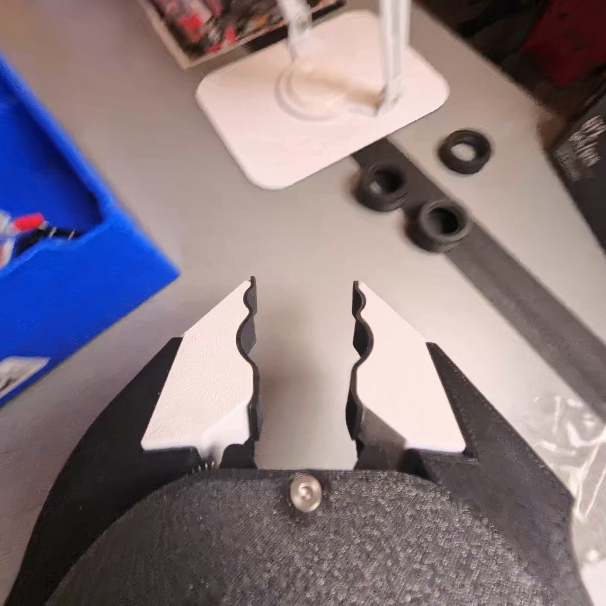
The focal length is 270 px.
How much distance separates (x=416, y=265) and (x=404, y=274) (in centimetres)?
1.4

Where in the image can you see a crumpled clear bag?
(581, 470)

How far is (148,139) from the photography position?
0.27 metres

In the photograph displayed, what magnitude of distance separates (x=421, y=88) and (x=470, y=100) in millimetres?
53

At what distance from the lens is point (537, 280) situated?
217 mm

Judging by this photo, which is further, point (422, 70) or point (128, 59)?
point (128, 59)

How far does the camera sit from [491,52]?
49.83 inches

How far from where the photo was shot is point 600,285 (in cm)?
21.3

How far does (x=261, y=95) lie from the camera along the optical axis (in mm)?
280

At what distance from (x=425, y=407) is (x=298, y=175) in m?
0.24

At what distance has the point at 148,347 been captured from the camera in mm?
214

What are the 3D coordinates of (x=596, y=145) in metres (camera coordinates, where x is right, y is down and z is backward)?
(0.232, -0.124, -0.208)

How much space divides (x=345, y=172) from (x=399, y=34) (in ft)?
0.32

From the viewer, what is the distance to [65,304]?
16.5cm

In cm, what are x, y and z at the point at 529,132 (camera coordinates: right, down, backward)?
(22.2, -16.7, -26.0)

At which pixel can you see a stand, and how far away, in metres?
(320, 102), 0.266 metres

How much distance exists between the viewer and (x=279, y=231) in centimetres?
23.9

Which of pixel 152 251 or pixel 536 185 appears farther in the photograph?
pixel 536 185

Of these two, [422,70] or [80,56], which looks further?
[80,56]
